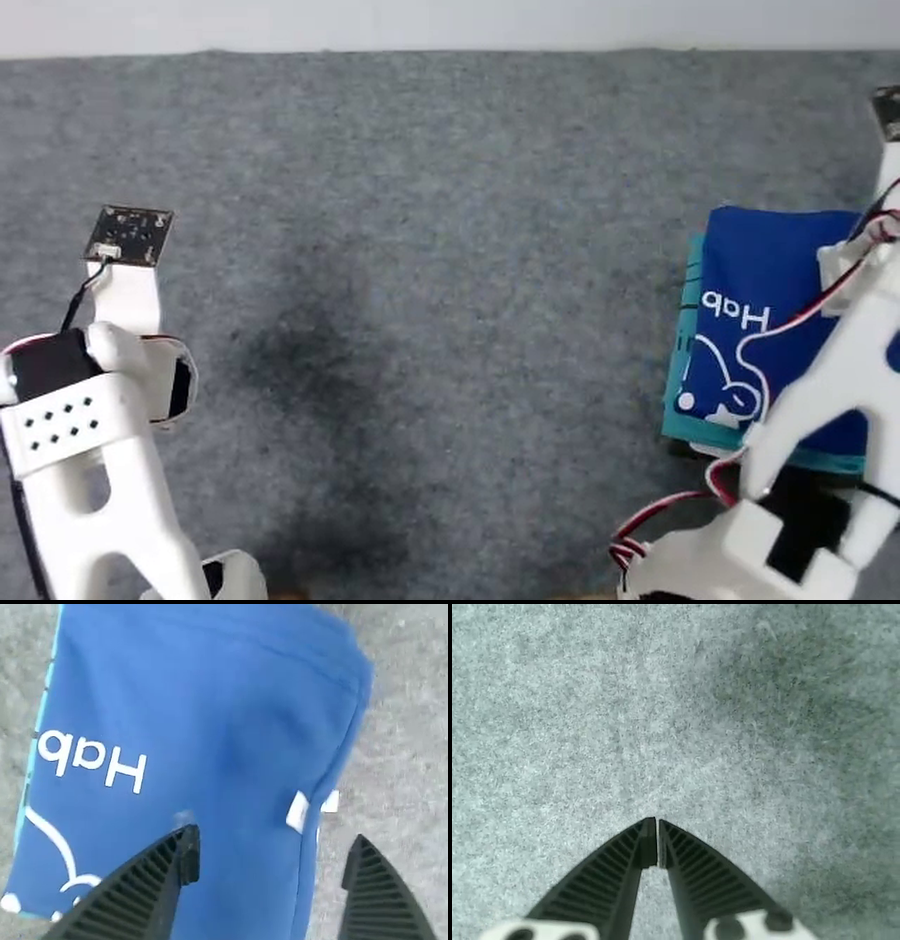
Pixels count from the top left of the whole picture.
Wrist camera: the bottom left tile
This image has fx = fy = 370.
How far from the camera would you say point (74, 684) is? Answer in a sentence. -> Measured from the camera, point (74, 684) is 18.5 centimeters away.
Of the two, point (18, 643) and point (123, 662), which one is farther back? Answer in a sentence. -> Of the pair point (18, 643) and point (123, 662), the one farther out is point (18, 643).
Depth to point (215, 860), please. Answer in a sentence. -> From where the picture was taken, point (215, 860) is about 19.8 centimeters away.
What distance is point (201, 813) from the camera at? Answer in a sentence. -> Point (201, 813) lies at roughly 19.9 centimeters from the camera.
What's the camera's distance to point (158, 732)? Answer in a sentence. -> Point (158, 732) has a depth from the camera of 19.4 centimeters.
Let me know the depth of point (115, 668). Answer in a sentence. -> Point (115, 668) is at a depth of 18.9 centimeters.
